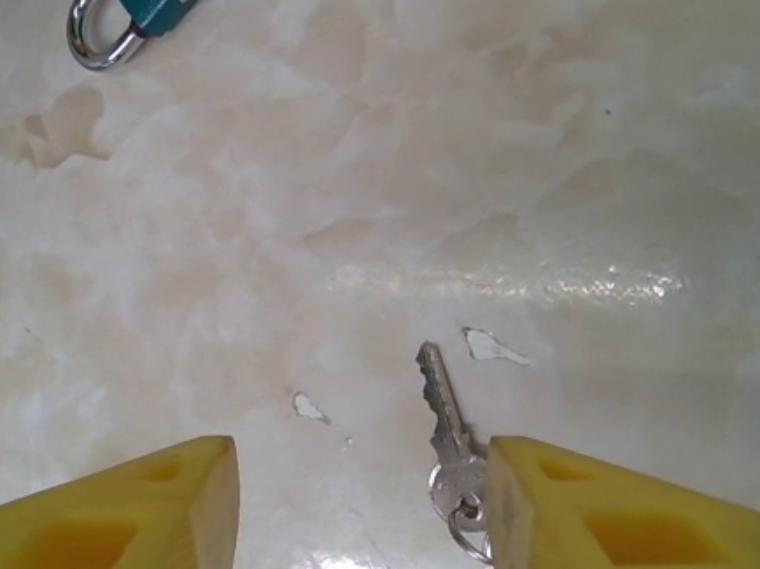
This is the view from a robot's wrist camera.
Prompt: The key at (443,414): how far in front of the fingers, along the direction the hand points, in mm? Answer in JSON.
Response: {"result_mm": 57}

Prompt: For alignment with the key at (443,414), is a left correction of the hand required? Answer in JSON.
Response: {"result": false}

